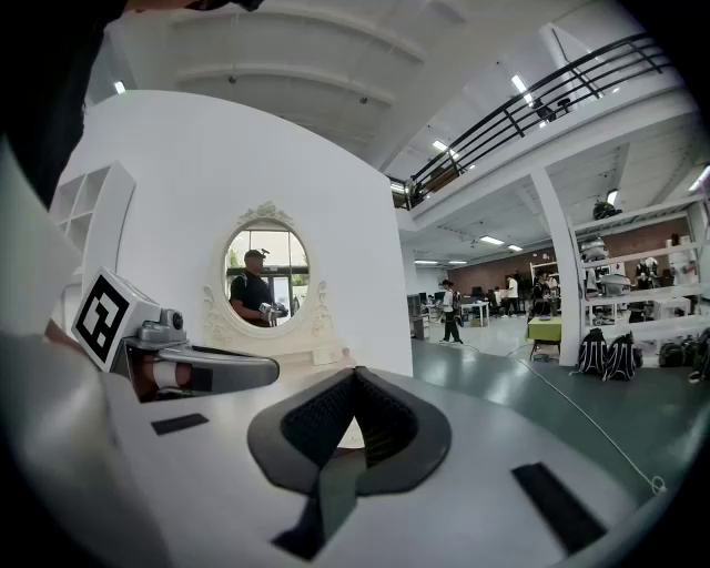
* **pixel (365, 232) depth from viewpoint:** 106.1 centimetres
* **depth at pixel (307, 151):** 94.3 centimetres
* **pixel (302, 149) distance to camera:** 92.5 centimetres
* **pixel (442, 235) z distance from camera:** 352.2 centimetres
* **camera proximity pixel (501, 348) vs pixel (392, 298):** pixel (392, 298)
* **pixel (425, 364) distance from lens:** 229.4 centimetres
